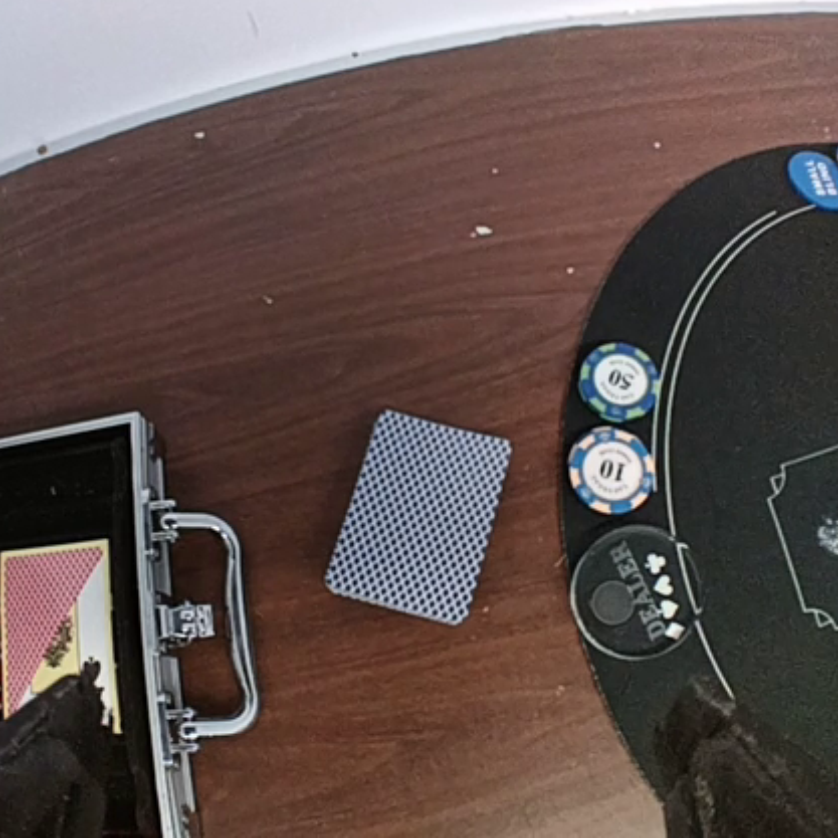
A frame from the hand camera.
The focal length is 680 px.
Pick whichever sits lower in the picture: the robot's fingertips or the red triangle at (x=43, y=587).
The robot's fingertips.

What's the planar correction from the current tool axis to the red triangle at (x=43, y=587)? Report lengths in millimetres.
161 mm left; 124 mm down.

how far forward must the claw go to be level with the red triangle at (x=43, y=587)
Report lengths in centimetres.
15.4 cm.

